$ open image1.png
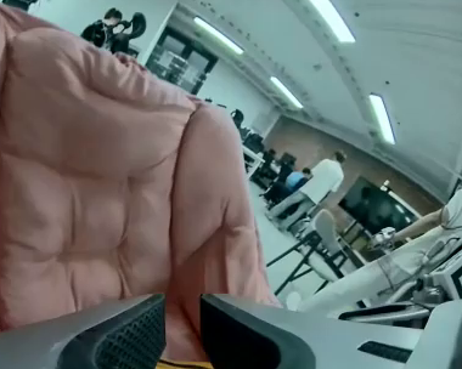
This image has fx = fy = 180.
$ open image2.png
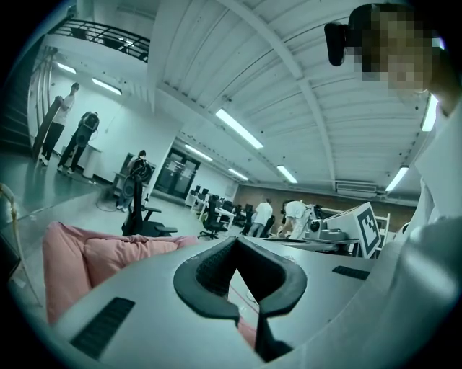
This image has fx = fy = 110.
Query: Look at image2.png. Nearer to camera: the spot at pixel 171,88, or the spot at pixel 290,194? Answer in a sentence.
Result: It looks like the spot at pixel 171,88 is nearer.
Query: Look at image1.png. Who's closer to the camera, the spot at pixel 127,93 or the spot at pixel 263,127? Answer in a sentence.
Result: It's the spot at pixel 127,93.
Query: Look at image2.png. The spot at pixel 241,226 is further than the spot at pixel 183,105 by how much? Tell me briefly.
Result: Estimated 2.86 m.
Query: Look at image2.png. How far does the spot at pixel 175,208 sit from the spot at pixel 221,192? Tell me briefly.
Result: approx 2.02 m
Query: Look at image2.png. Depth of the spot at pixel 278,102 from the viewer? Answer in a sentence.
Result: I'd estimate 1.50 m.
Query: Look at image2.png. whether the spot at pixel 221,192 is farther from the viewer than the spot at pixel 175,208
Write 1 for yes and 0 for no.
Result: 1
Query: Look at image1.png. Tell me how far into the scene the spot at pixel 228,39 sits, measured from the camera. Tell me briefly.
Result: Somewhere near 3.32 m.
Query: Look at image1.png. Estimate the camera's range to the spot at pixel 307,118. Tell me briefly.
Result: Roughly 5.17 m.
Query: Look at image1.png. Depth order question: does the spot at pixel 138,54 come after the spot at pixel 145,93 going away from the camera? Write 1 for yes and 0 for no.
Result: 1
